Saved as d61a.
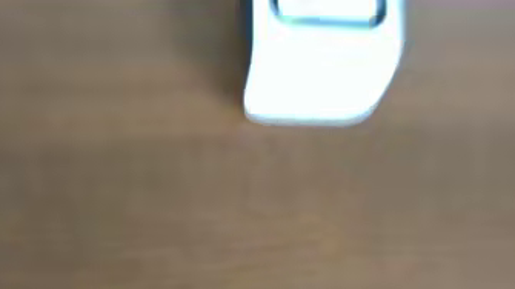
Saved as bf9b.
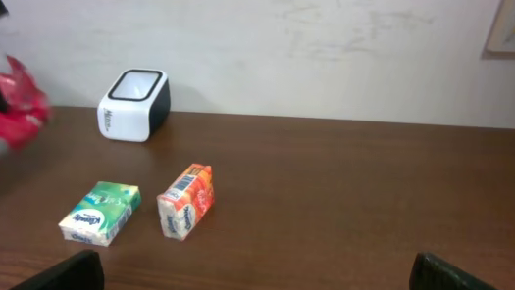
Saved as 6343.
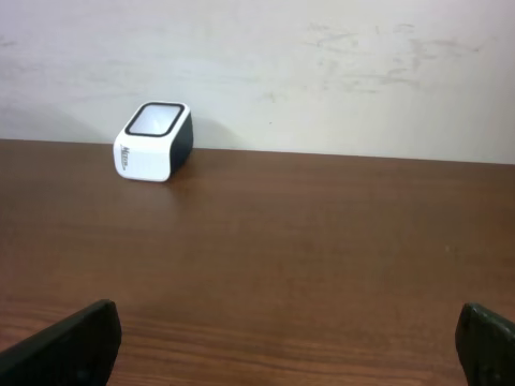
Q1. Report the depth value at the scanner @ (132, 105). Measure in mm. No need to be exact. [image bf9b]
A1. Approximately 503 millimeters.

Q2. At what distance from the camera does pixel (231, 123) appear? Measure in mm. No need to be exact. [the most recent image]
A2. Approximately 628 millimeters.

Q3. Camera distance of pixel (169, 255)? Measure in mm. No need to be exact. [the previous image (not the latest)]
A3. Approximately 314 millimeters.

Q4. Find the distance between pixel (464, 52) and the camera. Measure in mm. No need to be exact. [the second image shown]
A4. Approximately 546 millimeters.

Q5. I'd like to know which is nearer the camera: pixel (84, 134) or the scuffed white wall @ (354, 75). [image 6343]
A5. The scuffed white wall @ (354, 75).

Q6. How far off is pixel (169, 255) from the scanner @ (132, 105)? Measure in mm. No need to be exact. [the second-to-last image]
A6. Approximately 279 millimeters.

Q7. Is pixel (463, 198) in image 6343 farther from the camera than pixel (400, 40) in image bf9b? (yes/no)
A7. No.

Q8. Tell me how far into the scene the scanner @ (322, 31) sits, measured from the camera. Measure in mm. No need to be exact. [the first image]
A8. Approximately 301 millimeters.

